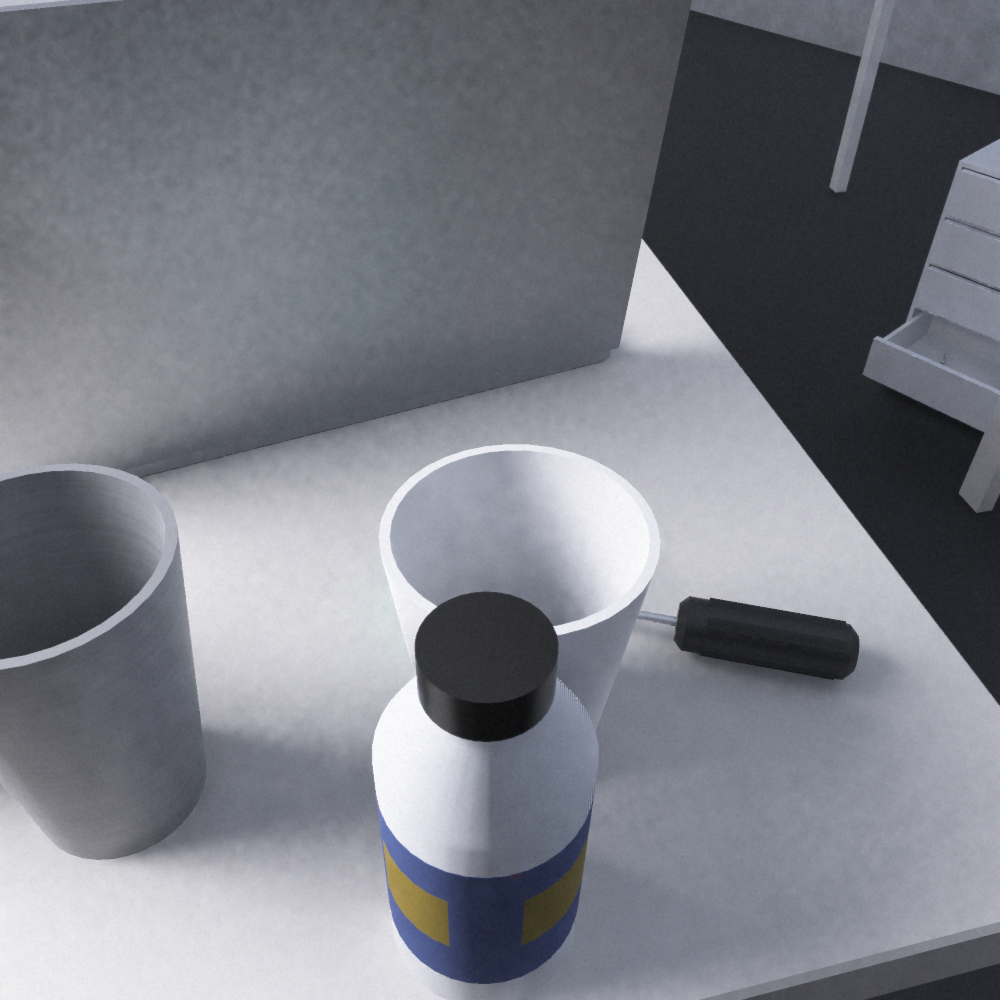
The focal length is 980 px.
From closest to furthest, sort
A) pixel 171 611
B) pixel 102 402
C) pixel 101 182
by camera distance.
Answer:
pixel 171 611 → pixel 101 182 → pixel 102 402

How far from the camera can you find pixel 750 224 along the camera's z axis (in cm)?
252.1

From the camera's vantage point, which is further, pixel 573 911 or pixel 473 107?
pixel 473 107

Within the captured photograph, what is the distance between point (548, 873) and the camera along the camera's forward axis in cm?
22.2

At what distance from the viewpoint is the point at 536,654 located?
0.201 meters

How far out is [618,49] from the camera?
1.207 feet

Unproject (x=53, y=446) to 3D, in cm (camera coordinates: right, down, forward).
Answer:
(-17.8, -2.1, 38.9)

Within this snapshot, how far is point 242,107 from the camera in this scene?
0.324 metres

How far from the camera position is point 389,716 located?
0.224 meters

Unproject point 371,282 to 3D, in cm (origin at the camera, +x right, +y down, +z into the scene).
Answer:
(-5.2, -8.8, 39.7)

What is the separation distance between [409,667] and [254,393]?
5.63 inches

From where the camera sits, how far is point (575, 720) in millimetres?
219

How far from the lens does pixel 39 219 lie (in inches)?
12.68

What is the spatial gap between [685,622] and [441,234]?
0.182 metres

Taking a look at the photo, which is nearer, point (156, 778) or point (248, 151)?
point (156, 778)

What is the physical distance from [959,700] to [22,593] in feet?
1.004

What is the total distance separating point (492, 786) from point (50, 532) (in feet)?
0.507
